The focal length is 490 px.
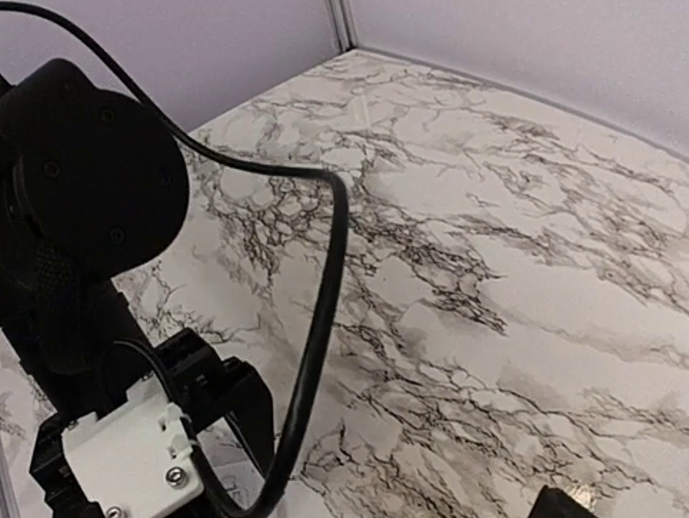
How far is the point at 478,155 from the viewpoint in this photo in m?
0.51

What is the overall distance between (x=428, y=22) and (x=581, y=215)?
0.44m

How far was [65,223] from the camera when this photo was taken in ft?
0.39

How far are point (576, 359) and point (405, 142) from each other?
327 mm

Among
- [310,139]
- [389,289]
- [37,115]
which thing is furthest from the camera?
[310,139]

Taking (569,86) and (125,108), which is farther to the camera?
(569,86)

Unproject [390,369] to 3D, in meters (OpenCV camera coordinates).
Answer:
(0.033, 0.078, 0.343)

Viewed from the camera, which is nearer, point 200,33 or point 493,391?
point 493,391

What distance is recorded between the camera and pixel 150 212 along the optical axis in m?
0.14

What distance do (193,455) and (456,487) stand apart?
18.8 centimetres

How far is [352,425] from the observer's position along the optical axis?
1.038 ft

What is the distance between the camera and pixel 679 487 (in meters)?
0.23

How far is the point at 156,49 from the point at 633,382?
737mm

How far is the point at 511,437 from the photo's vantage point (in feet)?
0.95

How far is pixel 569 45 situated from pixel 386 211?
33.3 centimetres

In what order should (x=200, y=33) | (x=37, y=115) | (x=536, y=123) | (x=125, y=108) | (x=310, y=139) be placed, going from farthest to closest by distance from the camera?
(x=200, y=33)
(x=310, y=139)
(x=536, y=123)
(x=125, y=108)
(x=37, y=115)

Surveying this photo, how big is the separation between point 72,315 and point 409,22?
73.0 centimetres

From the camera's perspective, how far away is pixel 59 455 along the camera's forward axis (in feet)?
0.56

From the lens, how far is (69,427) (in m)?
0.17

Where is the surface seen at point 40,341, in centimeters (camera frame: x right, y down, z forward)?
(-11.3, 3.0, 15.8)

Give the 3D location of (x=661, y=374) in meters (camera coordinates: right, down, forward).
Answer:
(0.225, 0.077, 0.293)

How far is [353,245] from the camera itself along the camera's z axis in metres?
0.44
